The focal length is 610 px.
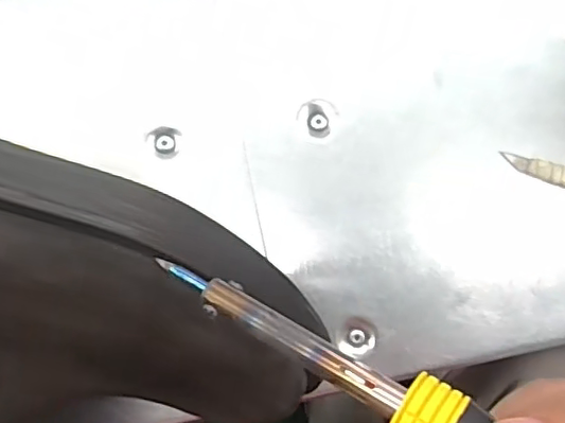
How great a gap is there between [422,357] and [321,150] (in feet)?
0.434

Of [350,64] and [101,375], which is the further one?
[350,64]

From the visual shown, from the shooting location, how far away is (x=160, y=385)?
24.2cm

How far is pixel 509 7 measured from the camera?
37.9 cm

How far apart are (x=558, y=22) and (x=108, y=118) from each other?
274mm

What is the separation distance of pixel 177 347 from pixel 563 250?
0.788 feet

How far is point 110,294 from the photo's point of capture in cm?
21.1

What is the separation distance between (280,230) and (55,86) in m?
0.135

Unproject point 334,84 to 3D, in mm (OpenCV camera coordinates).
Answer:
(32, -73, 366)

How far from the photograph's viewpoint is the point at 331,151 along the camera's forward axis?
0.356 metres

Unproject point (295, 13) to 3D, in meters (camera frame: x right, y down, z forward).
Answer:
(0.010, -0.115, 0.375)

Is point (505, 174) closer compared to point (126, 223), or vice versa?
point (126, 223)

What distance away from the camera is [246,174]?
0.353 meters

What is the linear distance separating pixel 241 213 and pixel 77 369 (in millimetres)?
150

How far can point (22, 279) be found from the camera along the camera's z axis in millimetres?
198

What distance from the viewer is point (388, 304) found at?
1.117 feet

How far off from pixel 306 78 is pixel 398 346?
16.3 cm

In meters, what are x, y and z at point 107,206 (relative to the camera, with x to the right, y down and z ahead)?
(-0.057, -0.001, 0.216)

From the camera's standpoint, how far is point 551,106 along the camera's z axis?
0.359 metres

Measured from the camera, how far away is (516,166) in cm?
35.2
